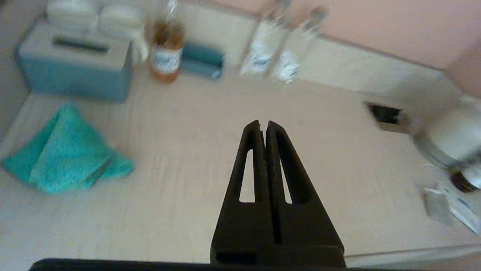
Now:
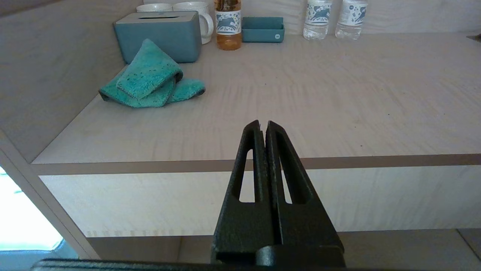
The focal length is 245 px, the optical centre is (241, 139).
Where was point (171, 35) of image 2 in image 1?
[97, 78]
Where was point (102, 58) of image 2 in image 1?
[0, 106]
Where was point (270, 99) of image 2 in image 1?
[198, 181]
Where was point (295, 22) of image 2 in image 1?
[236, 52]
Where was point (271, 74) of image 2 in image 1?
[203, 139]
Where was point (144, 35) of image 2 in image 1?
[62, 73]
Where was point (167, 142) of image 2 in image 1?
[93, 246]
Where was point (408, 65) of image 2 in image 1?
[315, 138]
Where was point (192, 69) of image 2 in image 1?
[119, 114]
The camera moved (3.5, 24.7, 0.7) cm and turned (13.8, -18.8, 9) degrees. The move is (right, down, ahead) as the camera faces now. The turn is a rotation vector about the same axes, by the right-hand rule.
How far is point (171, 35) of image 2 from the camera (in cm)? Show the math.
Same point in image 1: (97, 78)
Lens distortion: small
Without the rotation = (97, 78) rotated by (-13.8, 18.8, -9) degrees = (190, 156)
Disparity in y = 156 − 35 = 121 px
Pixels from centre = 156 − 139 = 17 px
Depth = (focal length × move down − pixels from centre × move ahead) / disparity = (245 × 24.7 − 17 × 0.7) / 121 = (6051.5 − 11.9) / 121 = 6039.6 / 121 = 49.9 cm
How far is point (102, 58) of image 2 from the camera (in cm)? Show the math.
Same point in image 1: (0, 106)
Lens distortion: small
Without the rotation = (0, 106) rotated by (-13.8, 18.8, -9) degrees = (123, 191)
Disparity in y = 191 − 58 = 133 px
Pixels from centre = 191 − 139 = 52 px
Depth = (focal length × move down − pixels from centre × move ahead) / disparity = (245 × 24.7 − 52 × 0.7) / 133 = (6051.5 − 36.4) / 133 = 6015.1 / 133 = 45.2 cm
